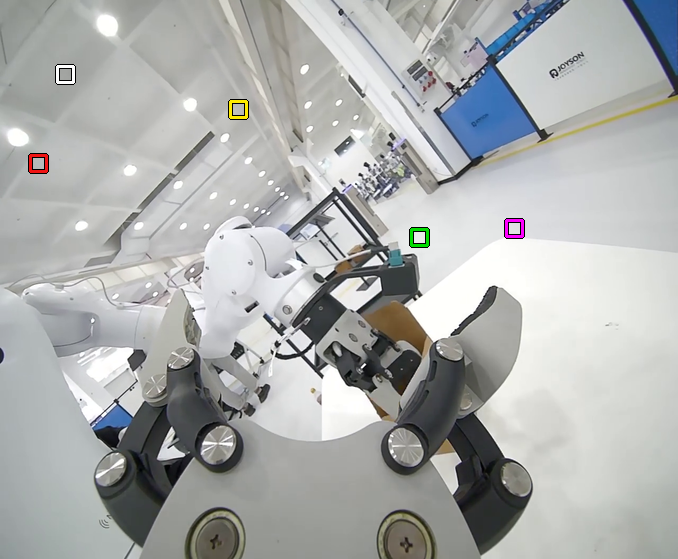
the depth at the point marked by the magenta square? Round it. About 2.0 m
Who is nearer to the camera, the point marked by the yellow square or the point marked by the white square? The point marked by the white square
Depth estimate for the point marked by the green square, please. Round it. About 3.4 m
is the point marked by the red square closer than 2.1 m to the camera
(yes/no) No
